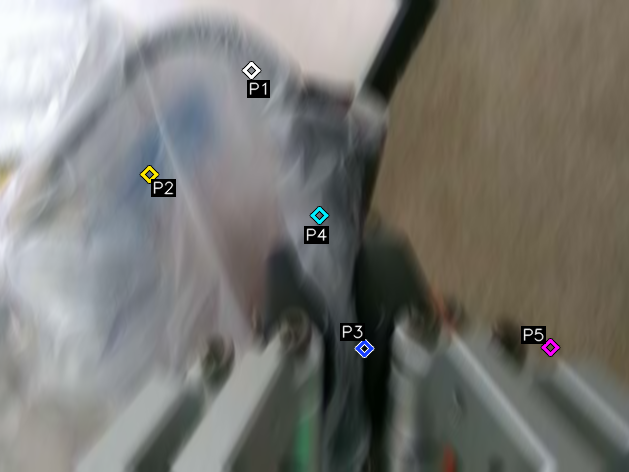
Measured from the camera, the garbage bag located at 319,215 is 10.6cm away.
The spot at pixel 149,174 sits 16.8cm from the camera.
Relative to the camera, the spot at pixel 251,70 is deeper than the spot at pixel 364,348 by 2.8cm.
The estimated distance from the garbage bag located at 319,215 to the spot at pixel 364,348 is 2.9cm.
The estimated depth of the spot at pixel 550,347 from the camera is 36.0cm.
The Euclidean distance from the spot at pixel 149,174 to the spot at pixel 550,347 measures 35.5cm.
